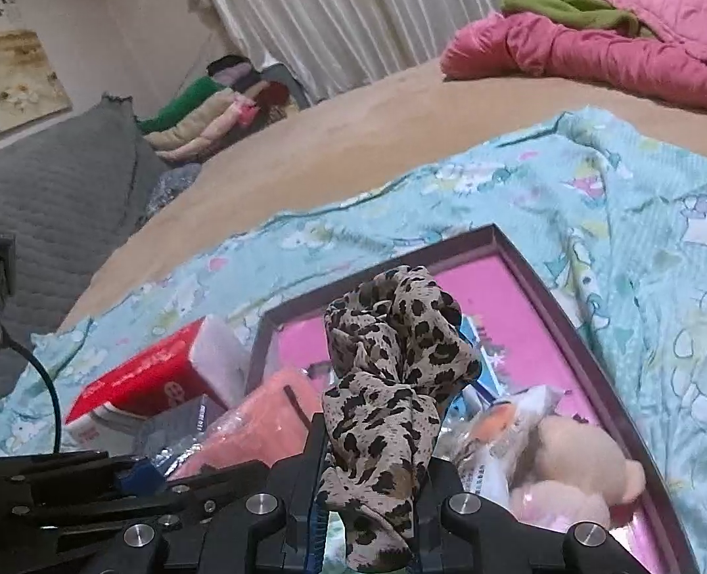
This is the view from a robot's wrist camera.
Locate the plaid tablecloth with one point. I can't spot any plaid tablecloth.
